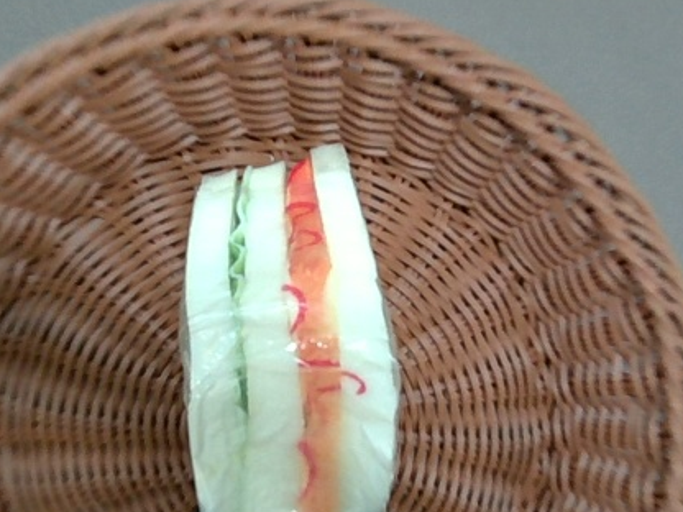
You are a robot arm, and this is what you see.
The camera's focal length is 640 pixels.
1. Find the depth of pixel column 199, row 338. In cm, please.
14.9 centimetres
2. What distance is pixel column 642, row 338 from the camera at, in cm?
21.5 centimetres
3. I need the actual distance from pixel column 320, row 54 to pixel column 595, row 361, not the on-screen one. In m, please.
0.145 metres
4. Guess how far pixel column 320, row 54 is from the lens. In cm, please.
20.8 centimetres
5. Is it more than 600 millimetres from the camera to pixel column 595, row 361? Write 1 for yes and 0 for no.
0
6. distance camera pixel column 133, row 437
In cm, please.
23.8 centimetres
